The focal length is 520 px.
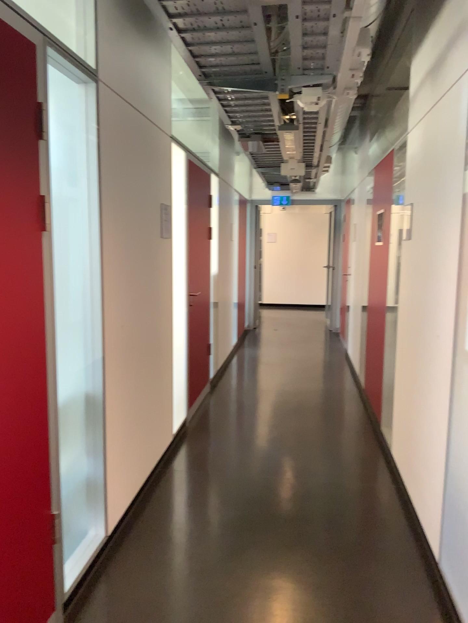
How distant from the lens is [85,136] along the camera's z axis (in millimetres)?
2215

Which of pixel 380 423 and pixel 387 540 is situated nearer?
pixel 387 540

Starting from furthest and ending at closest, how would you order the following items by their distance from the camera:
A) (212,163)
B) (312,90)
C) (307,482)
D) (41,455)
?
1. (212,163)
2. (307,482)
3. (312,90)
4. (41,455)

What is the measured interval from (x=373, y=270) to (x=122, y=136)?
2.45 m

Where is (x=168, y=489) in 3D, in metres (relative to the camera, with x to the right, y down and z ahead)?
(-0.39, 1.06, 3.06)

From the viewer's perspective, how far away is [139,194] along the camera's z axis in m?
2.79

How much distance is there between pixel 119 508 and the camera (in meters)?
2.61

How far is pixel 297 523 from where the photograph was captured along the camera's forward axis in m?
2.72

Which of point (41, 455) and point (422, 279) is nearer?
point (41, 455)

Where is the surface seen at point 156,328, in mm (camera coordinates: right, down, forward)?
(-500, 120, 3293)

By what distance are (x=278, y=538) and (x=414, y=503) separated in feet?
2.33

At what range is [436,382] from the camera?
2.25 meters

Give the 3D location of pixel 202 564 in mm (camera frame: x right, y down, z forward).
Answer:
(-149, 1166, 2377)

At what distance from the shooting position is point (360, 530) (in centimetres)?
265

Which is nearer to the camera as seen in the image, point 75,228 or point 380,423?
point 75,228

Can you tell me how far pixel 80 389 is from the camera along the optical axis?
7.68ft

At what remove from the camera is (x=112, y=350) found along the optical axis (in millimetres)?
2473

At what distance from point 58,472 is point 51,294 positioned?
2.34ft

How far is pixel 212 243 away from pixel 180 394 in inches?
64.6

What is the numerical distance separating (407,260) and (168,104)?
1.83 m

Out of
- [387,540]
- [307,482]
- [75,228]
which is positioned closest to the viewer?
[75,228]

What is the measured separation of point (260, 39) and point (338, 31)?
1.08 feet

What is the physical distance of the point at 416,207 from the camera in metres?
2.79
